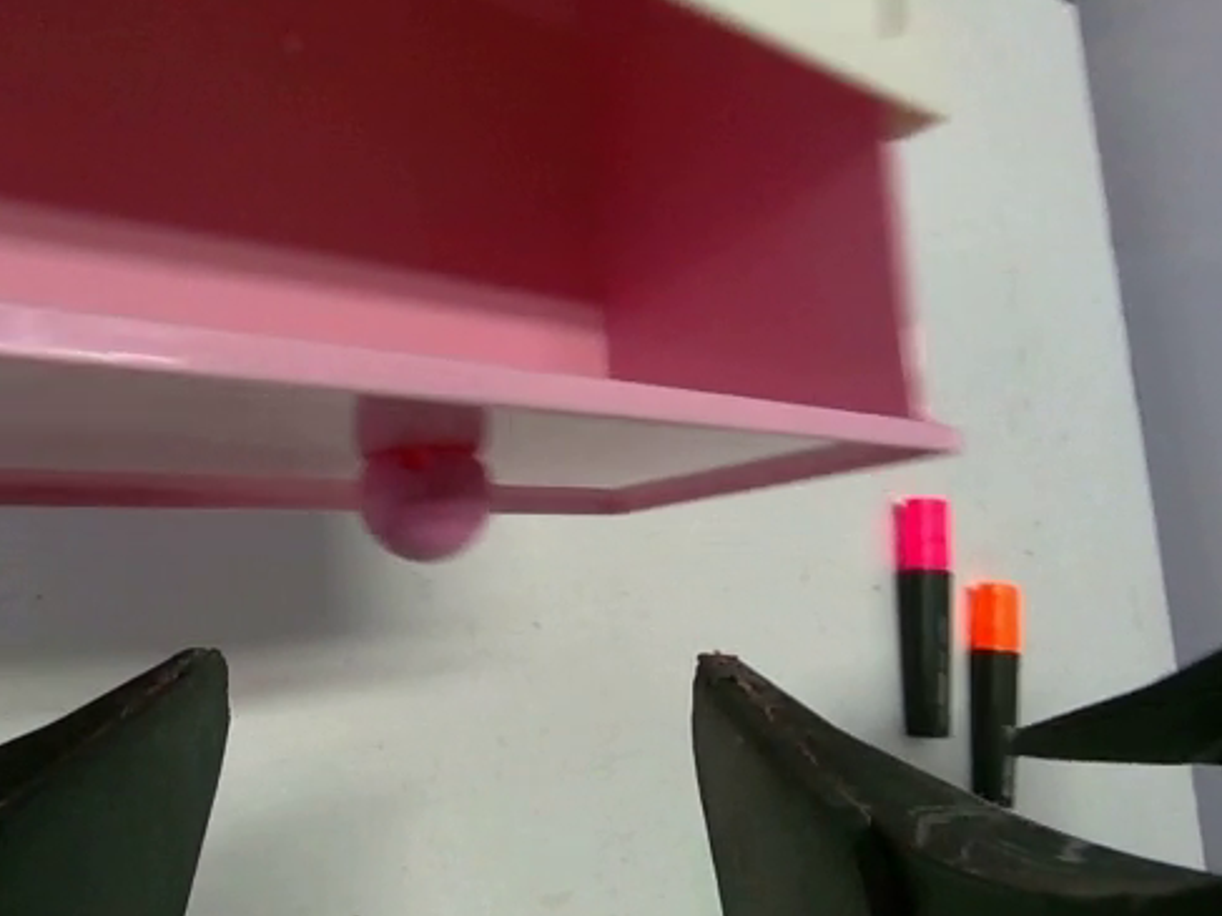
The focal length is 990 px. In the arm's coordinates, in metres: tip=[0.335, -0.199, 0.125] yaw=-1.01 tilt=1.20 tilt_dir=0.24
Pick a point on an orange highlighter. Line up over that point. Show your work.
Orange highlighter: at (992, 603)
Where the gripper would land: (173, 704)
Error right in the picture ≈ 0.381 m
Error up in the picture ≈ 0.062 m
Picture right, in the arm's axes = (cos(yaw), sin(yaw)) = (cos(-1.01), sin(-1.01)) = (0.532, -0.847)
Picture up, in the arm's axes = (-sin(yaw), cos(yaw)) = (0.847, 0.532)
Move = error right · picture right + error up · picture up = 0.381 · (0.532, -0.847) + 0.062 · (0.847, 0.532) = (0.255, -0.290) m
New position = tip + move = (0.335, -0.199) + (0.255, -0.290) = (0.590, -0.489) m
Length of the move = √(0.255² + (-0.290)²) = 0.386 m
Lined up before the move (within 0.02 m)? 0.386 ≥ 0.02, so no
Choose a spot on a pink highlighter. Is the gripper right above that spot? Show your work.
Pink highlighter: at (919, 515)
Where the gripper would land: (173, 704)
Error right in the picture ≈ 0.319 m
Error up in the picture ≈ 0.094 m
Picture right, in the arm's axes = (cos(yaw), sin(yaw)) = (cos(-1.01), sin(-1.01)) = (0.532, -0.847)
Picture up, in the arm's axes = (-sin(yaw), cos(yaw)) = (0.847, 0.532)
Move = error right · picture right + error up · picture up = 0.319 · (0.532, -0.847) + 0.094 · (0.847, 0.532) = (0.249, -0.220) m
New position = tip + move = (0.335, -0.199) + (0.249, -0.220) = (0.584, -0.419) m
Length of the move = √(0.249² + (-0.220)²) = 0.332 m
Lined up (within 0.02 m)? 0.332 ≥ 0.02, so no
